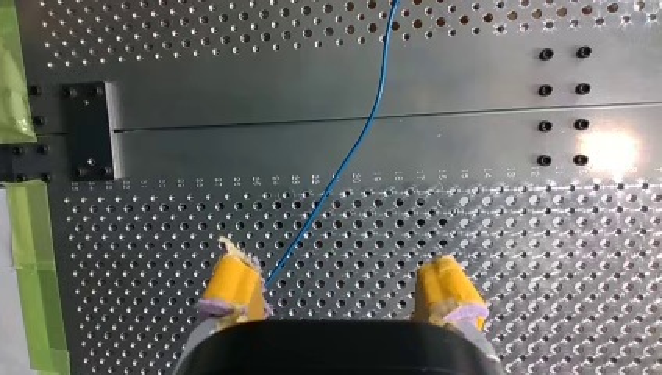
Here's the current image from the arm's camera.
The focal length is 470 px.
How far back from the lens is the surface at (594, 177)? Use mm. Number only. 411
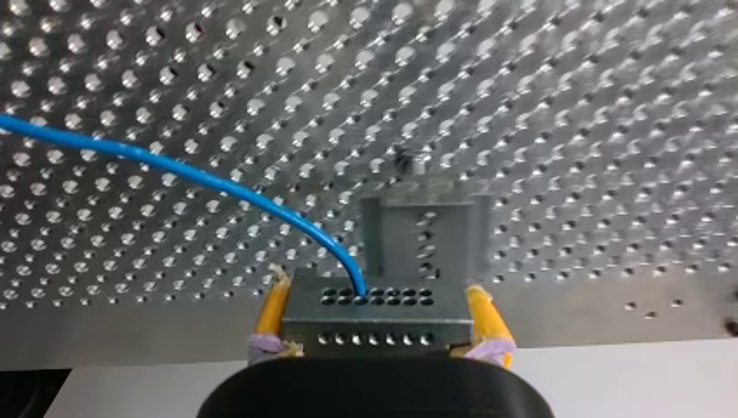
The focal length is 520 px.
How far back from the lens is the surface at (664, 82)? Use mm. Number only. 262
